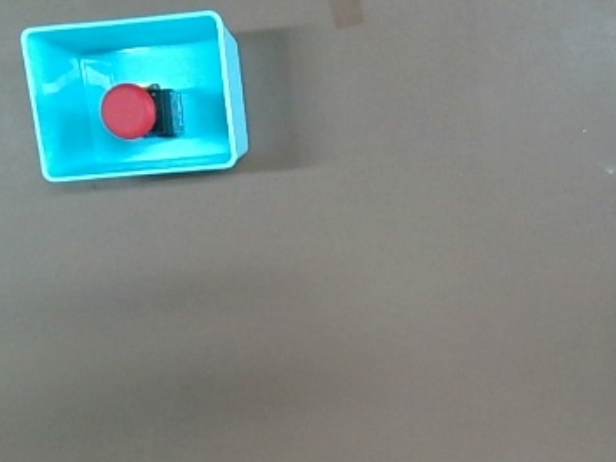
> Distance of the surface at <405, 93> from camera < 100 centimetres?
Yes.
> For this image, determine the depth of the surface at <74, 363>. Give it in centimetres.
61 centimetres.
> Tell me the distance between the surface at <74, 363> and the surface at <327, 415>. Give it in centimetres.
23 centimetres.
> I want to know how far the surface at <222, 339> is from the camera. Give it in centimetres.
59 centimetres.
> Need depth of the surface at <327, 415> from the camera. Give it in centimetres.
58 centimetres.
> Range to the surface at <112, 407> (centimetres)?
61 centimetres.
